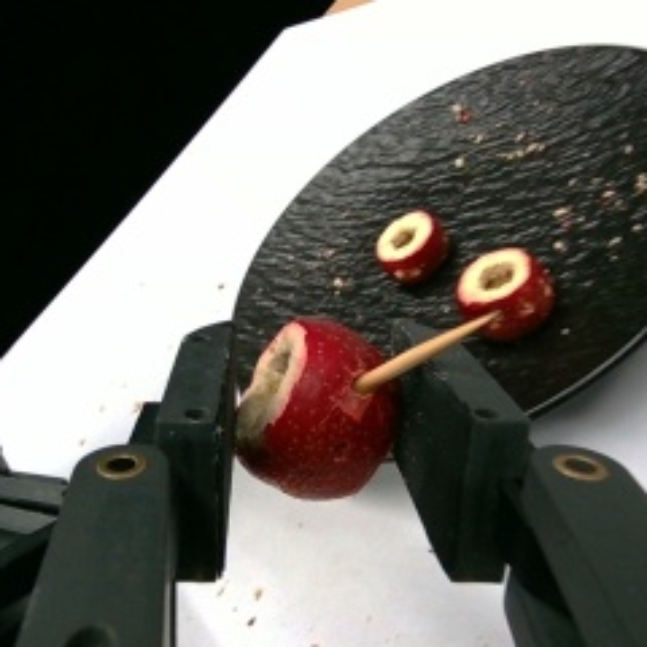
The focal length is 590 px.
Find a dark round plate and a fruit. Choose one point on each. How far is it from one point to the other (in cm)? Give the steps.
Dark round plate: pixel (564, 155), depth: about 23.1 cm
Fruit: pixel (314, 424), depth: about 8.7 cm
Gap across the image: about 13.8 cm
Depth gap = 23.1 - 8.7 = 14.4 cm
Distance = sqrt(gap across the image^2 + depth gap^2) = sqrt(13.8^2 + 14.4^2) = 19.9 cm
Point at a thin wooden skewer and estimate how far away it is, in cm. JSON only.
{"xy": [432, 346], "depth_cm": 8.8}
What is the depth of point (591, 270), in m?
0.190
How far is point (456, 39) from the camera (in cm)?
36.9
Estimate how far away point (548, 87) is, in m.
0.251
